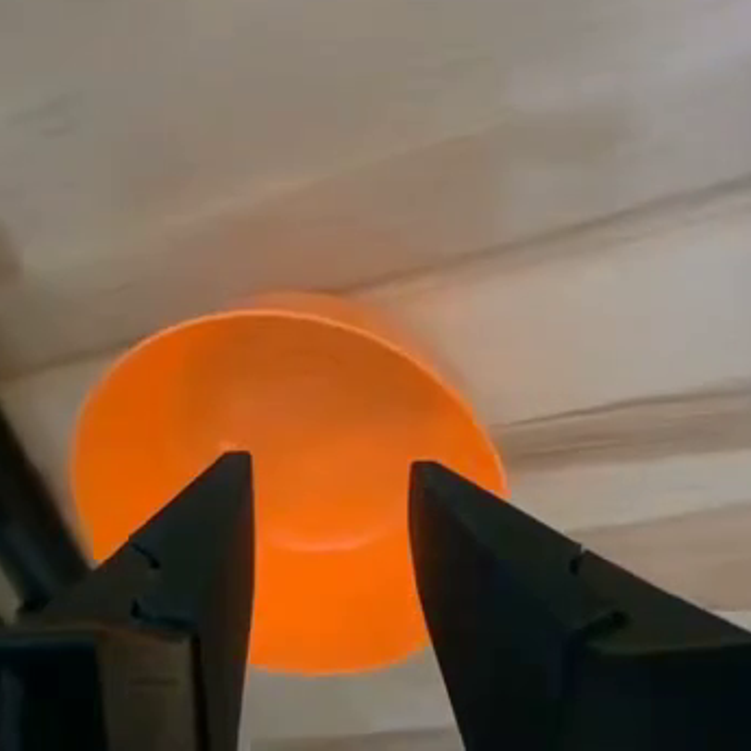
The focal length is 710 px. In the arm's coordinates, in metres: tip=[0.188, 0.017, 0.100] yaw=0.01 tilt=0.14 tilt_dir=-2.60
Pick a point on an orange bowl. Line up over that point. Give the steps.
Orange bowl: at (288, 414)
Going straight down, the gripper lands at: (353, 286)
Error right in the image ≈ -0.018 m
Error up in the image ≈ -0.043 m
Image right, in the arm's axes = (cos(yaw), sin(yaw)) = (cos(0.01), sin(0.01)) = (1.000, 0.010)
Image up, in the arm's axes = (-sin(yaw), cos(yaw)) = (-0.010, 1.000)
Move = error right * image right + error up * image up = -0.018 * (1.000, 0.010) + (-0.043) * (-0.010, 1.000) = (-0.018, -0.043) m
New position = tip + move = (0.188, 0.017) + (-0.018, -0.043) = (0.170, -0.026) m
Distance to move = sqrt((-0.018)^2 + (-0.043)^2) = 0.047 m
Lined up already (within 0.02 m)? 0.047 >= 0.02, so no
